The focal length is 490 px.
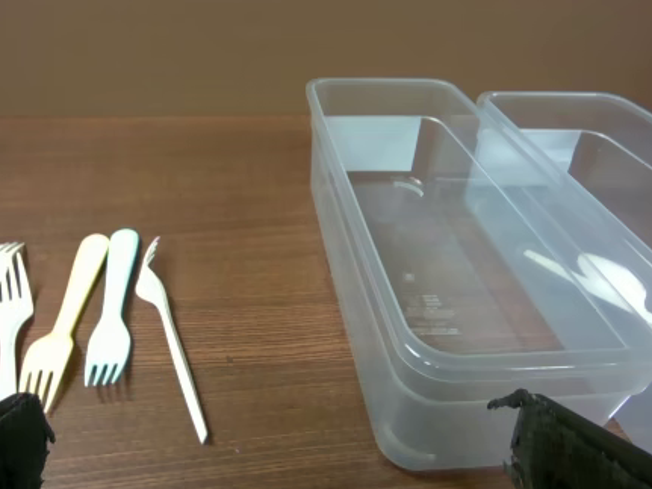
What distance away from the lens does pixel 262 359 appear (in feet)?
0.99

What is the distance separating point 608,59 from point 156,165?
0.57 metres

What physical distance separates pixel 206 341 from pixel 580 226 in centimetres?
23.5

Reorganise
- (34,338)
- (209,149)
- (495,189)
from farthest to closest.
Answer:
(209,149) > (495,189) > (34,338)

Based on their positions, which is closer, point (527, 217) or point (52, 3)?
point (527, 217)

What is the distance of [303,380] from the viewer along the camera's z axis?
29.4cm

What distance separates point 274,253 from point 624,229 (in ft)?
0.75

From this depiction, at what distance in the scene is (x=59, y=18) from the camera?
49.6 centimetres

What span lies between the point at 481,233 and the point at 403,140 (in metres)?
0.11

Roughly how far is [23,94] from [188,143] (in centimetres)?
20.9

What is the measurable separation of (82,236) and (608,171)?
0.46 metres

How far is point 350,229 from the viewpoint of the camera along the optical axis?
0.840 feet

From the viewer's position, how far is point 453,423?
0.22m

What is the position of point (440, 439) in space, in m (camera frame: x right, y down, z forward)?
(0.053, 0.091, 0.234)

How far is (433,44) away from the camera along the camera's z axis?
0.59 m

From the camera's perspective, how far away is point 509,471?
25.6 centimetres

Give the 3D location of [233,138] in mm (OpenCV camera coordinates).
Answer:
(-104, -119, 543)

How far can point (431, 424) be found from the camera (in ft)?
0.73

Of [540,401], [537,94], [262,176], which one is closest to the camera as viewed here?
[540,401]

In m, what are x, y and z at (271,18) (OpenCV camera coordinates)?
(-0.061, -0.249, 0.538)

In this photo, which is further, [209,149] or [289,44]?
[289,44]

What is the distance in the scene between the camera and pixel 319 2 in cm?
53.6

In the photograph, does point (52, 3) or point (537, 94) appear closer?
point (537, 94)
